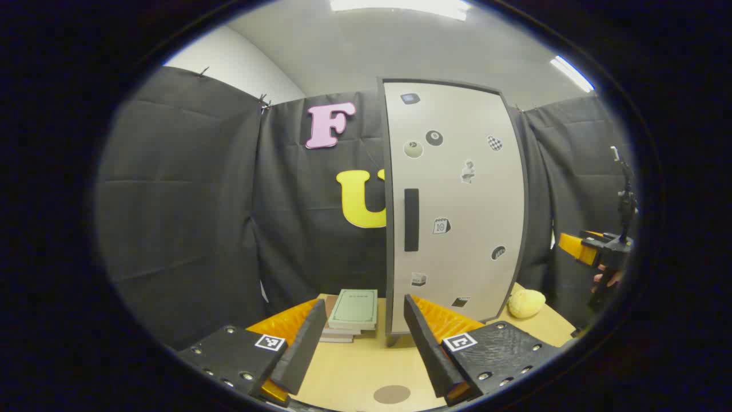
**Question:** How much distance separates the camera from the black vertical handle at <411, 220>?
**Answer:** Approximately 35.8 cm

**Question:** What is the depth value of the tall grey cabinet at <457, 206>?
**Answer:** Approximately 37.1 cm

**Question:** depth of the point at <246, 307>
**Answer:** Approximately 72.8 cm

